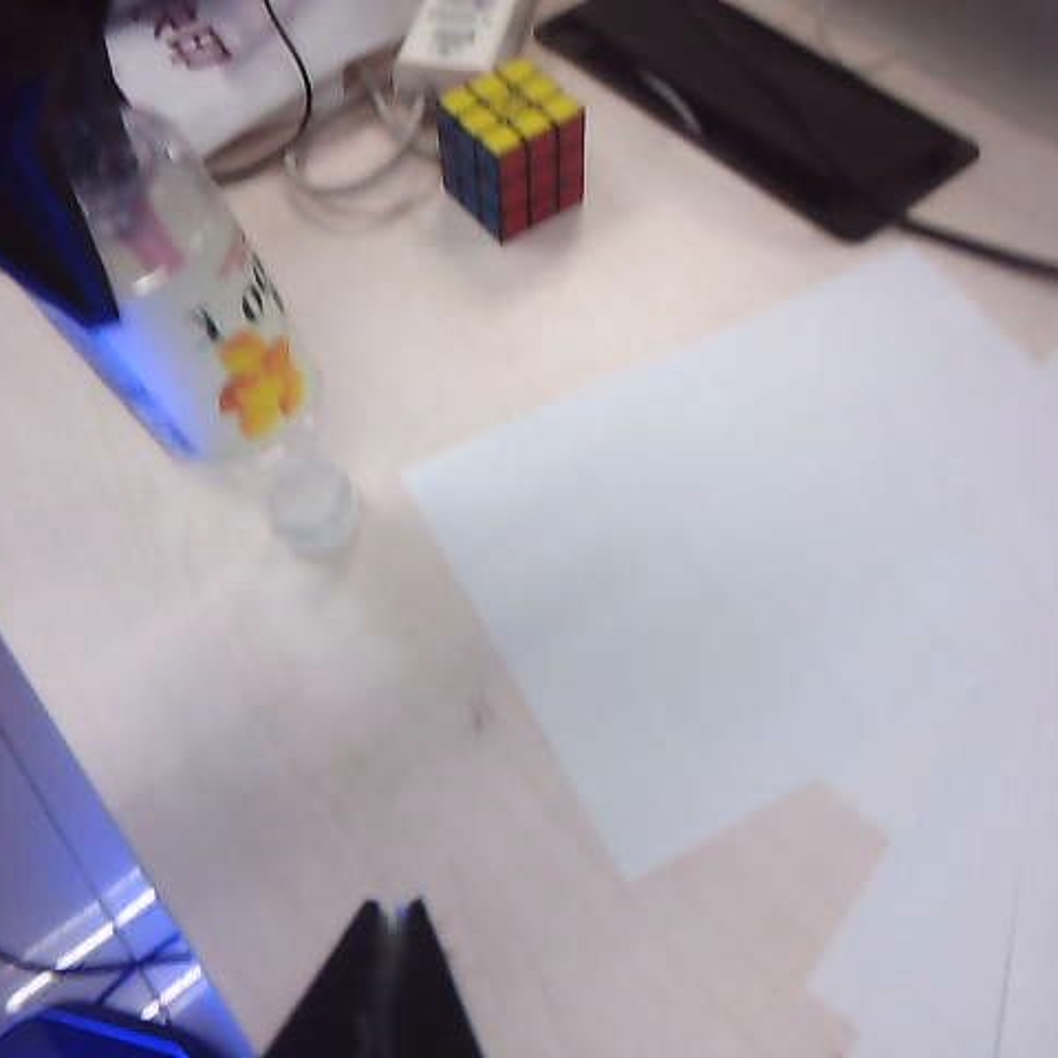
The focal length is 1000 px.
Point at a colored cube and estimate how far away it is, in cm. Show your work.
Position in the image: (508, 126)
Edges: (478, 77), (548, 217)
Apparent size = √((548 - 478)² + (217 - 77)²) = 157 px
Real size ≈ 8.0 cm
Distance = focal length × real size / apparent size = 1000 × 8.0 / 157 = 51.0 cm
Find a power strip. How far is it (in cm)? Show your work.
Position in the image: (459, 38)
Edges: (402, 46), (521, 46)
Apparent size = 521 - 402 = 119 px
Real size ≈ 7.4 cm
Distance = focal length × real size / apparent size = 1000 × 7.4 / 119 = 62.2 cm
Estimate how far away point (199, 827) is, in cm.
39.3
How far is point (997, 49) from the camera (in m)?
0.578
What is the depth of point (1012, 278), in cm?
52.1
